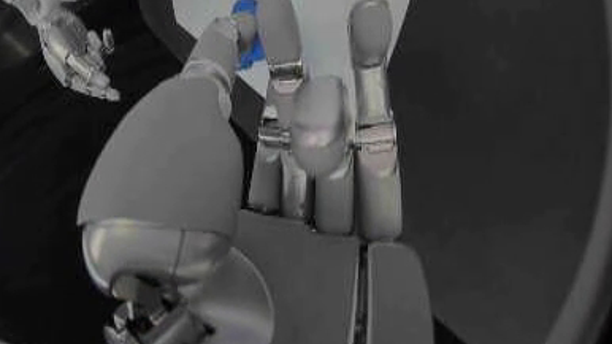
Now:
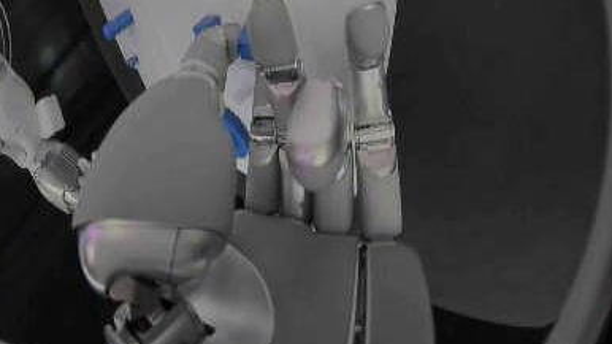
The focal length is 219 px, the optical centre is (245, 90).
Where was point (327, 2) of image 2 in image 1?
out of view
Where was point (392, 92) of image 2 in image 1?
out of view
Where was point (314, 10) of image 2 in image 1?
out of view
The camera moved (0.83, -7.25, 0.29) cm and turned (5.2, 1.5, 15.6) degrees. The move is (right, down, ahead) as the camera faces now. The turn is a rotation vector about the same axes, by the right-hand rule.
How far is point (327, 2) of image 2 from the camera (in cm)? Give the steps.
Same point in image 1: out of view, so can't triangulate
Depth by eye ≈ 11.1 cm
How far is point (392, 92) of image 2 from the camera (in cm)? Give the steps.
Same point in image 1: out of view, so can't triangulate
Depth by eye ≈ 11.9 cm
